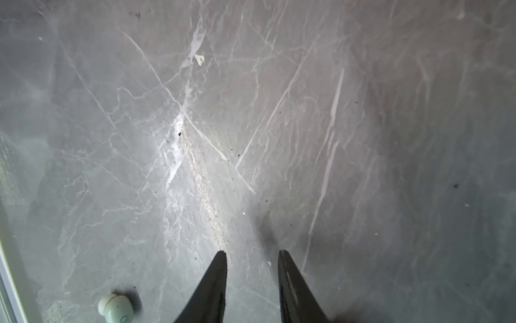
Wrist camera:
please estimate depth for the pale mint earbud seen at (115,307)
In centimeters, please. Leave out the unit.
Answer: 12.7
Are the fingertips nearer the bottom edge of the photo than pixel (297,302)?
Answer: no
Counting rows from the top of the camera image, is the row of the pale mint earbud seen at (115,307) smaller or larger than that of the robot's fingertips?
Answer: larger
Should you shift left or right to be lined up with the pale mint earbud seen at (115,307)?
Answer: left
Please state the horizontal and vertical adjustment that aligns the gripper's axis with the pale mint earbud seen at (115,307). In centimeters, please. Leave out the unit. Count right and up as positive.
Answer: (-9.5, -5.9)
